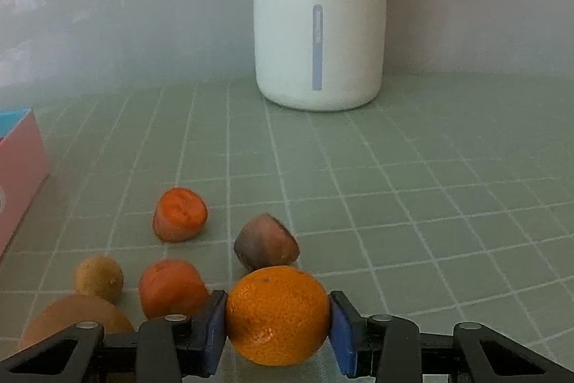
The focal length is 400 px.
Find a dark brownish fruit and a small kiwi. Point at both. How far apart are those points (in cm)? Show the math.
Dark brownish fruit: pixel (266, 248), depth ≈ 19.1 cm
Small kiwi: pixel (98, 276), depth ≈ 17.9 cm
Gap in the image plane ≈ 8.3 cm
Depth gap = 19.1 - 17.9 = 1.2 cm
Distance = √(gap in the image plane² + depth gap²) = √(8.3² + 1.2²) = 8.4 cm
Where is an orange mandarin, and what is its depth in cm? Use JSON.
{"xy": [277, 315], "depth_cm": 12.0}
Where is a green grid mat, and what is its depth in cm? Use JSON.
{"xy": [440, 220], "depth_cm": 24.3}
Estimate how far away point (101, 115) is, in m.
0.395
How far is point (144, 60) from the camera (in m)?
0.450
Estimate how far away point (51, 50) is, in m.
0.425
